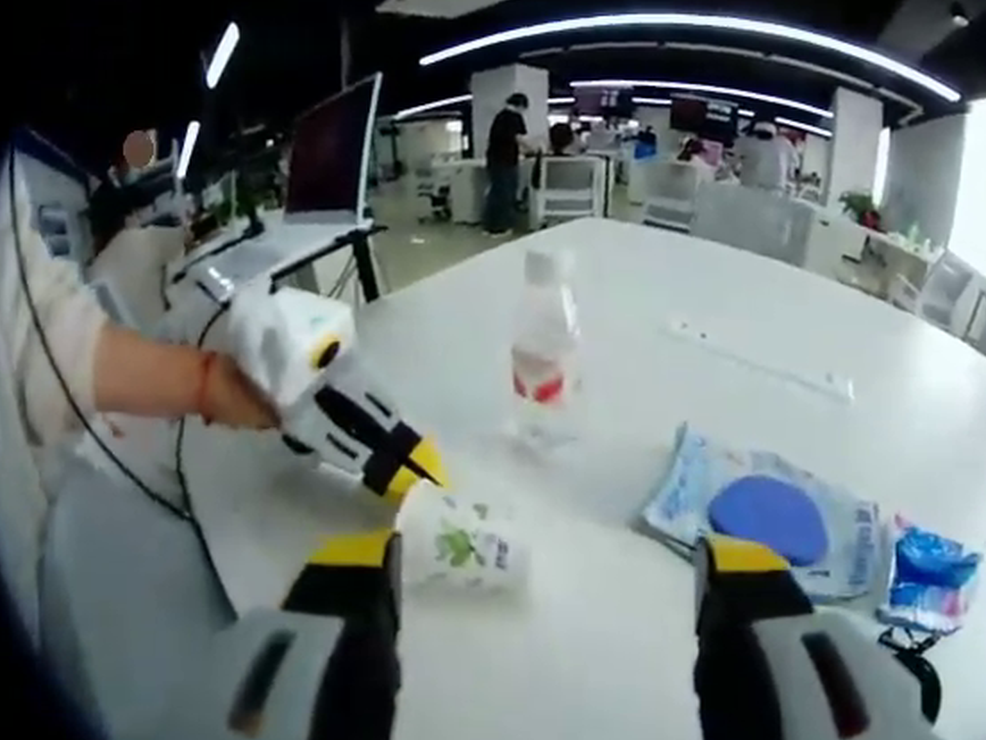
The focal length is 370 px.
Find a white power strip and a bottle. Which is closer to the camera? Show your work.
White power strip: at (831, 383), depth ~ 40.4 cm
Bottle: at (545, 347), depth ~ 25.9 cm
Comparison: 25.9 < 40.4
Closer to the camera: bottle
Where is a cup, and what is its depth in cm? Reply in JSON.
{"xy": [461, 544], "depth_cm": 19.7}
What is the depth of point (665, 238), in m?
0.928
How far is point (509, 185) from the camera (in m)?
3.279
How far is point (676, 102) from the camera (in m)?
2.488
